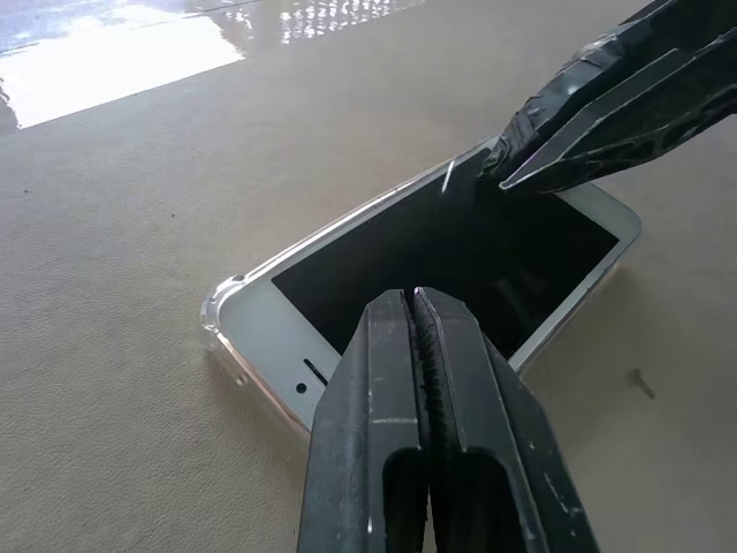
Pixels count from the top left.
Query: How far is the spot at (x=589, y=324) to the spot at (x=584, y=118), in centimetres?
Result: They're about 5.9 cm apart.
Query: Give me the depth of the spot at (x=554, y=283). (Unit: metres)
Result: It's about 0.131 m away.
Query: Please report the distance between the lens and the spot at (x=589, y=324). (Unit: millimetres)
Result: 136 mm from the camera.
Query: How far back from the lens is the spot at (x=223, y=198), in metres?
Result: The spot at (x=223, y=198) sits about 0.138 m away.
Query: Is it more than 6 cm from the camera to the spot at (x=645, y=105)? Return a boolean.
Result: True
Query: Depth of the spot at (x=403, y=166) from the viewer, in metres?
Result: The spot at (x=403, y=166) sits about 0.163 m away.
